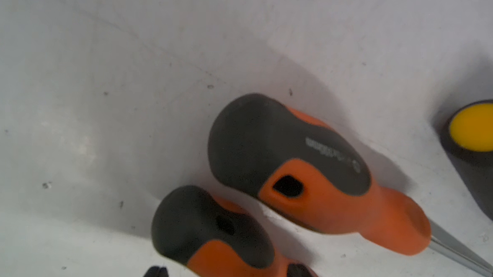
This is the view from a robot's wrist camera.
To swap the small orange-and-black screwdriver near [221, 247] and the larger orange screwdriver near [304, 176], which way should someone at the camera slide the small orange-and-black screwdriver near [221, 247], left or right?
Right.

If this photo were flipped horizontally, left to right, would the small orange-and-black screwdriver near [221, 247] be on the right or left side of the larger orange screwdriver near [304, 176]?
Right.

